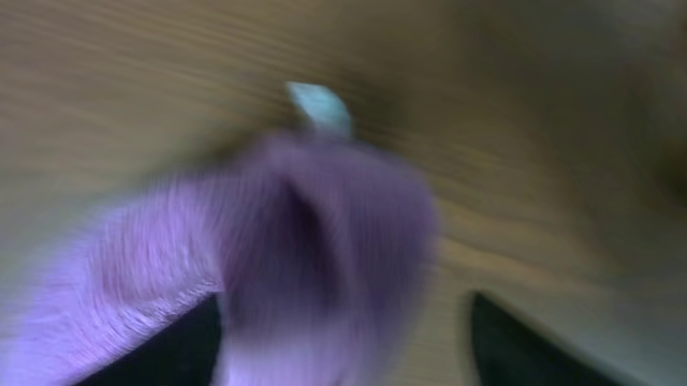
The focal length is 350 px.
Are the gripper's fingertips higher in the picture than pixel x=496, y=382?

Yes.

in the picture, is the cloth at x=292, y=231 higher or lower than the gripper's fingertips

Higher.

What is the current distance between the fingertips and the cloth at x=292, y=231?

Around 13.9 cm.

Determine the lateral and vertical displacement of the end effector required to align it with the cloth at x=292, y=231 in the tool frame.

Left 3.2 cm and down 4.8 cm.

